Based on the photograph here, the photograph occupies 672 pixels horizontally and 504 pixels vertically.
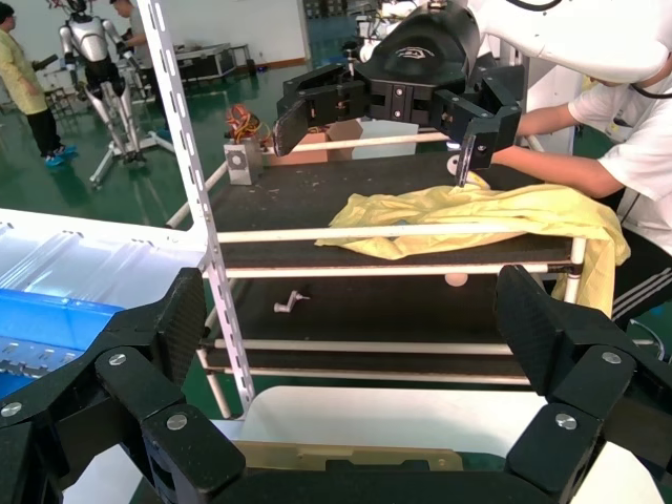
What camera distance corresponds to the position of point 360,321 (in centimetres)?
150.5

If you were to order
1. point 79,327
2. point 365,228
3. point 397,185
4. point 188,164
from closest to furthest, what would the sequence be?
point 79,327 < point 188,164 < point 365,228 < point 397,185

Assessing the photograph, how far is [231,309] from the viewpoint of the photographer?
725 mm

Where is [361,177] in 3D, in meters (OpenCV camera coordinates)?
(0.088, -0.257, 1.594)

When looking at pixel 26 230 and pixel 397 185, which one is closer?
pixel 26 230

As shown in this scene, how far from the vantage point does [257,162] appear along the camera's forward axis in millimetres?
1629

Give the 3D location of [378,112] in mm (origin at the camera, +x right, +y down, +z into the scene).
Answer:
(30, -100, 329)

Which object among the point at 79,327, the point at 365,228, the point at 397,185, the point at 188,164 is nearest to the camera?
the point at 79,327

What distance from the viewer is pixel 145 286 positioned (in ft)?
1.94

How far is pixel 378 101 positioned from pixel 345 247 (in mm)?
845

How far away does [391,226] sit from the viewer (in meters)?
1.12

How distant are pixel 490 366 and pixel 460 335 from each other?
0.13 metres

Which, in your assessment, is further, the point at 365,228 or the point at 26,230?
the point at 365,228

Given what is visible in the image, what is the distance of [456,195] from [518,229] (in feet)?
0.74

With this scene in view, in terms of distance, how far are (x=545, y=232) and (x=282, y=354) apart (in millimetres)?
810

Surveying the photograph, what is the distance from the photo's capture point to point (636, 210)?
114.8cm

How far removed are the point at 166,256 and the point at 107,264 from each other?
0.258ft

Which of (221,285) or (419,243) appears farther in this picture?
(419,243)

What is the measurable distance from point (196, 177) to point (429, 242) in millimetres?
680

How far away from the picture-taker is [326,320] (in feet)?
4.91

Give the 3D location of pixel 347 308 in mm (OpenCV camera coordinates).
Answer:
(36, 191, 1555)

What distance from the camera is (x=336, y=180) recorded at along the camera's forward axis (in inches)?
62.55

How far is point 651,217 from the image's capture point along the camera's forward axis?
1122 mm
